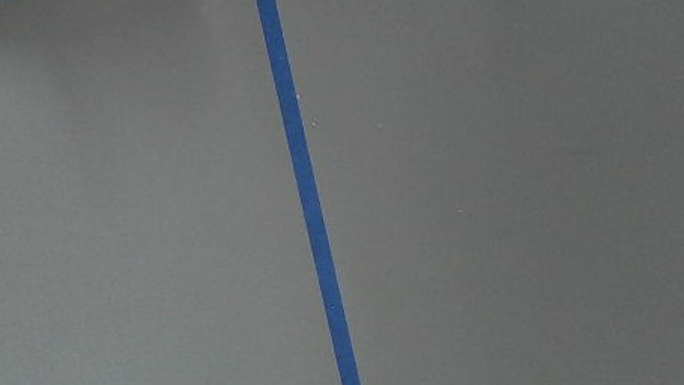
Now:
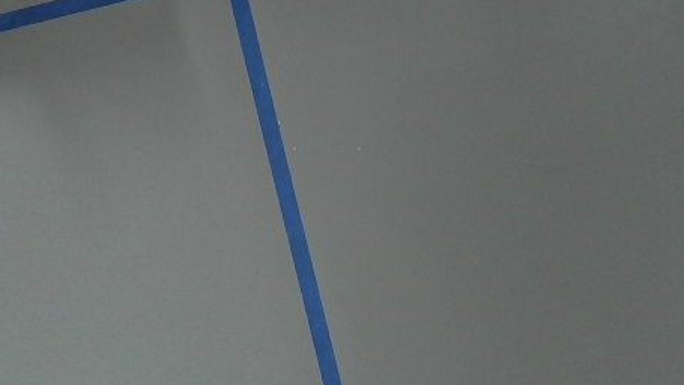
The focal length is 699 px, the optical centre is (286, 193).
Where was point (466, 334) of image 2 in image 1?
[487, 320]
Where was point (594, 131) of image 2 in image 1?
[626, 112]
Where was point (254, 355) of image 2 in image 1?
[267, 338]
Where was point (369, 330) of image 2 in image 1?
[386, 314]
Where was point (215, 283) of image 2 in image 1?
[228, 263]
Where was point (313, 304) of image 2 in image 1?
[329, 286]
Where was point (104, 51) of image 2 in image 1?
[116, 19]
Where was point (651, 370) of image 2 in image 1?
[676, 361]
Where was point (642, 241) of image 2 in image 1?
[672, 228]
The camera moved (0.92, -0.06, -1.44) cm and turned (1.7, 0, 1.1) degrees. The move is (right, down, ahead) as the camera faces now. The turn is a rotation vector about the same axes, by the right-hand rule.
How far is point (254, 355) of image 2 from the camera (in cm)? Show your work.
Same point in image 1: (267, 338)
Lens distortion: small
Corrected for the turn = (267, 338) rotated by (-1.7, 0, -1.1) degrees = (270, 360)
Disparity in x = 270 - 254 = 16 px
Pixels from centre = 270 - 286 = -16 px
Depth = (focal length * move right - pixels from centre * move ahead) / disparity = (699 * 0.92 - (-16) * (-1.44)) / 16 = (643.08 - 23.04) / 16 = 620.04 / 16 = 38.8 cm
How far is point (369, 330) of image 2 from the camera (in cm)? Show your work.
Same point in image 1: (386, 314)
Lens distortion: small
Corrected for the turn = (386, 314) rotated by (-1.7, 0, -1.1) degrees = (389, 334)
Disparity in x = 389 - 369 = 20 px
Pixels from centre = 389 - 286 = 103 px
Depth = (focal length * move right - pixels from centre * move ahead) / disparity = (699 * 0.92 - 103 * (-1.44)) / 20 = (643.08 - (-148.32)) / 20 = 791.4 / 20 = 39.6 cm
